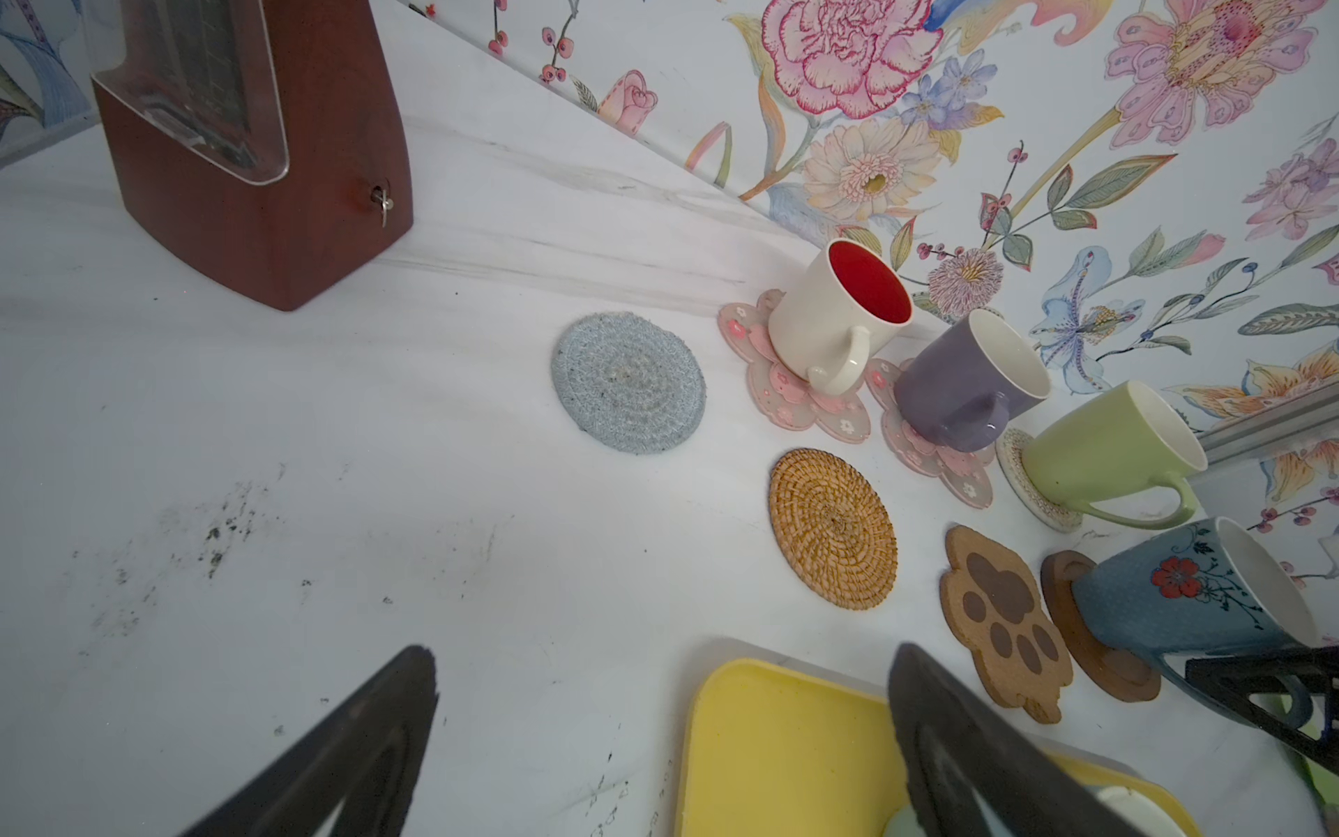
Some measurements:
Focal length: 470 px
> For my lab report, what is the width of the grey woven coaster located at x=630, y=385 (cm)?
10.5 cm
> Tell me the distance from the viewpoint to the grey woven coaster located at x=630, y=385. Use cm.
31.0 cm
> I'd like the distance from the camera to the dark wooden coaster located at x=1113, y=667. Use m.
0.365 m
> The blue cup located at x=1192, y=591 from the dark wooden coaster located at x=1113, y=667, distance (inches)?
3.4 in
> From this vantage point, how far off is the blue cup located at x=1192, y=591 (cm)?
31.8 cm
